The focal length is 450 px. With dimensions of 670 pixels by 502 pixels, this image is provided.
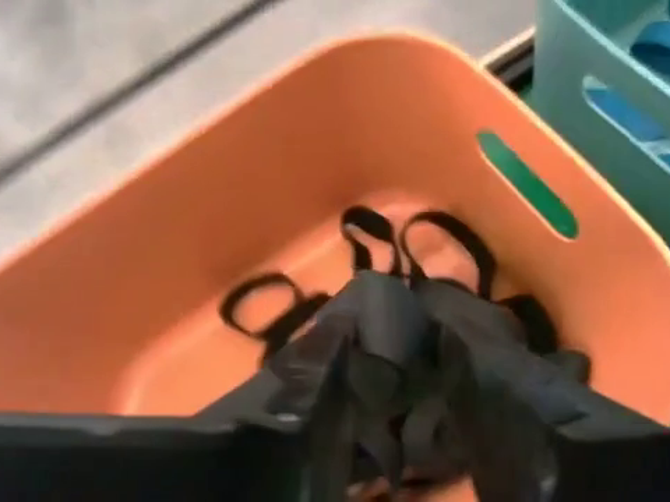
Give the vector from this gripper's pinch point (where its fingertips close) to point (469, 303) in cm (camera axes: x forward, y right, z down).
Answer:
(10.8, 5.3, 0.5)

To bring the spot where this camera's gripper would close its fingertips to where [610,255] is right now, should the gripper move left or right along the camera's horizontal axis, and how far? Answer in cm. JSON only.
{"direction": "right", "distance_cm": 8.7}

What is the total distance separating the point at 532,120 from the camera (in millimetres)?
161

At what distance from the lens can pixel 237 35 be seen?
158.5 centimetres

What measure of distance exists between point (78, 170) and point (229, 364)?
1.521m

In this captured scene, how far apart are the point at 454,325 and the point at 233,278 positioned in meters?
0.207

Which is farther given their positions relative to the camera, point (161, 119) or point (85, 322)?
point (161, 119)

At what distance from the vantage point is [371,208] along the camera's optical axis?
0.283 m

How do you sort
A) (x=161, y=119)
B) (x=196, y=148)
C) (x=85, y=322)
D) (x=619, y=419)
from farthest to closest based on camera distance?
(x=161, y=119)
(x=85, y=322)
(x=196, y=148)
(x=619, y=419)

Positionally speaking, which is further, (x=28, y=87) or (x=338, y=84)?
(x=28, y=87)

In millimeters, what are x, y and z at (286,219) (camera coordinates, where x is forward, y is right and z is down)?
(267, -28, -18)

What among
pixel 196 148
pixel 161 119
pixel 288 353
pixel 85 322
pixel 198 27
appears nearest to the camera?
pixel 288 353

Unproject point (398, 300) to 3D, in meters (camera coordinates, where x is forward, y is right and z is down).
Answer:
(0.109, 0.015, 0.012)

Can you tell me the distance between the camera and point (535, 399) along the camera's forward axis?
0.205 feet

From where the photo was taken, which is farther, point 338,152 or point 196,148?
point 338,152

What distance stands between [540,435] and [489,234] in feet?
0.637

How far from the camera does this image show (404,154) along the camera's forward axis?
0.248 m

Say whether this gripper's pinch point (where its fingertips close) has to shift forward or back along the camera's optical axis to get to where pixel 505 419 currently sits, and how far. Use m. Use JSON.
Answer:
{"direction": "back", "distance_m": 0.044}

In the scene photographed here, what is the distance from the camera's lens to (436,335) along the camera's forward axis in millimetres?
103

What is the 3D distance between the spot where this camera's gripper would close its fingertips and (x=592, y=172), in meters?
0.097

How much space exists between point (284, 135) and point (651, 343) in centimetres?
17.2

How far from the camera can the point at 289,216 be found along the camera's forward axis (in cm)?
26.6

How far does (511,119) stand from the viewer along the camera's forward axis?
169 mm

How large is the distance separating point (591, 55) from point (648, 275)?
0.090 meters

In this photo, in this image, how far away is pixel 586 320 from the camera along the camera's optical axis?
0.188 m

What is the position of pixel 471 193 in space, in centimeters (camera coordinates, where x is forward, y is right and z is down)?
(23.0, 6.9, -2.9)
